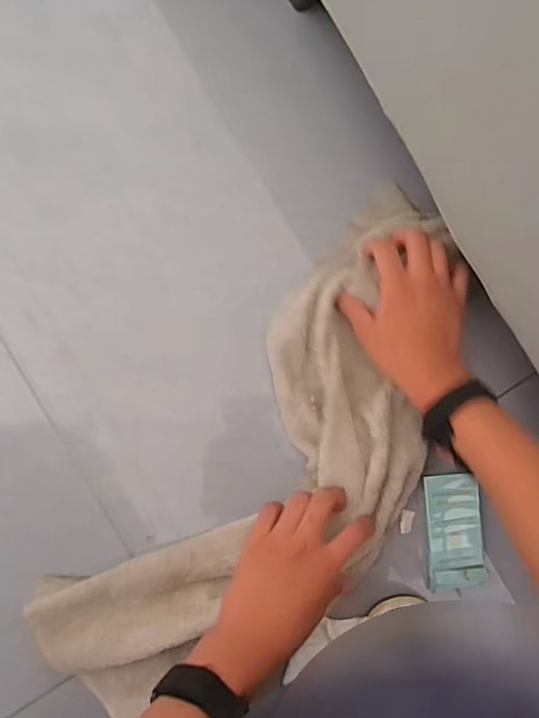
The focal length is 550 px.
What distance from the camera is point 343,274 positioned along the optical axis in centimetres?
52.1

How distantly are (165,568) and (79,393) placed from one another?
0.180m

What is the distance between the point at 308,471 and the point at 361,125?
1.204 feet

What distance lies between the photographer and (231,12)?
59.4 centimetres

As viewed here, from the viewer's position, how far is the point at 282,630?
1.398ft

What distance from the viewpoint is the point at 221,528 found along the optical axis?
51.4 cm

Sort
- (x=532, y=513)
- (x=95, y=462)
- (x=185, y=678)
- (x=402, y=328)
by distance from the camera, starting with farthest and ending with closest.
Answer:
(x=95, y=462) → (x=402, y=328) → (x=185, y=678) → (x=532, y=513)

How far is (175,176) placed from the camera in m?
0.569

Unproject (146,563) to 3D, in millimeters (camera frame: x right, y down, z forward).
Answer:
(-106, 182, 504)

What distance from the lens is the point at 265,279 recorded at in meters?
0.544

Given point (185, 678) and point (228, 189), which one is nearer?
point (185, 678)

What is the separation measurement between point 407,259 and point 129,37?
0.372m

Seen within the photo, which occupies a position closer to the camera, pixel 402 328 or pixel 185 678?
pixel 185 678

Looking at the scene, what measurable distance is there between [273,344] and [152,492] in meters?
0.181

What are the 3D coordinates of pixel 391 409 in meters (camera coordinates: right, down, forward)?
(0.121, 0.050, 0.525)

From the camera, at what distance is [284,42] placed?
0.585 metres

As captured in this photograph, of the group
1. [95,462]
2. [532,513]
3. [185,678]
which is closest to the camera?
[532,513]

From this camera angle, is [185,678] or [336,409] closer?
[185,678]

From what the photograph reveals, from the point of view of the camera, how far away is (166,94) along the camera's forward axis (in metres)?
0.578

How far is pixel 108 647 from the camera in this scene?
50.2 centimetres

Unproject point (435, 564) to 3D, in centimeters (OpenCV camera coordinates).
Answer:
(16.6, 20.4, 52.7)

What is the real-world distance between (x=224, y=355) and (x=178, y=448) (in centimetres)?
10.0

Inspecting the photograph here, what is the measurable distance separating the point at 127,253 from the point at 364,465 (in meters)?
0.311
